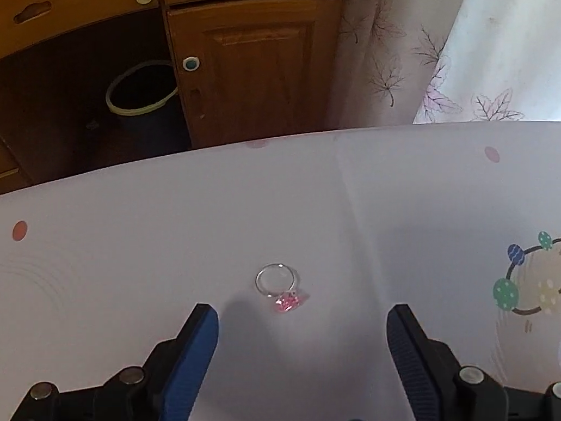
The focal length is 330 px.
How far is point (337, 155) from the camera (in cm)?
17.9
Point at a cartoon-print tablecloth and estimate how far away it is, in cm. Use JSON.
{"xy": [367, 202], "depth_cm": 16.6}
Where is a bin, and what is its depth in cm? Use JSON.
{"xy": [144, 93], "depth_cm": 83.7}
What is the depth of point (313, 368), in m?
0.125
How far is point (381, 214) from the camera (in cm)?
16.3
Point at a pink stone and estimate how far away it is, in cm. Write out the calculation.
Pixel: (283, 291)
Edges: (272, 263), (285, 311)
Size in the image = sqrt((285 - 272)^2 + (311 - 263)^2) = 50 px
Physical size: about 2.2 cm
Depth = focal length * physical size / size in the image = 330 * 2.2 / 50 = 14.5 cm
